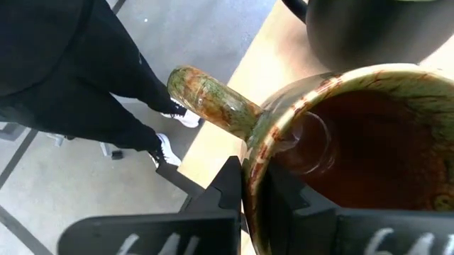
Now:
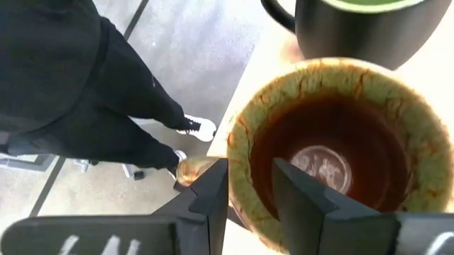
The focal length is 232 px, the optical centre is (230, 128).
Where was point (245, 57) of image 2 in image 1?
[239, 46]
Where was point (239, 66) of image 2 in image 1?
[233, 55]
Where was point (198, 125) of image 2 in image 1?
[184, 109]
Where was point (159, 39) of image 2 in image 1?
[152, 16]
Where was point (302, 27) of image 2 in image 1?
[314, 16]
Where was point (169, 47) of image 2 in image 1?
[162, 26]
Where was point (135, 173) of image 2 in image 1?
[113, 153]
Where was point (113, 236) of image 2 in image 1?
on the gripper
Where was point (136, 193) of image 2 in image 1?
[113, 173]
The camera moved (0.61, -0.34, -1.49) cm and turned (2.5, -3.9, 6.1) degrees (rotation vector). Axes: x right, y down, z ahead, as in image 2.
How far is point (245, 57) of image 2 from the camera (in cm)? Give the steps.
In image 1: (239, 46)
Lens distortion: small
With the camera's turn undone = (239, 46) rotated by (-2.5, 3.9, -6.1) degrees = (246, 56)
Parallax in x = 246 - 245 = 1 px, too small to triangulate
Estimated depth ~ 128.6 cm
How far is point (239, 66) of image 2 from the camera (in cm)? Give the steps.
In image 1: (233, 55)
Lens distortion: small
With the camera's turn undone = (233, 55) rotated by (-2.5, 3.9, -6.1) degrees = (241, 65)
Parallax in x = 241 - 239 = 2 px, too small to triangulate
Estimated depth ~ 128.4 cm
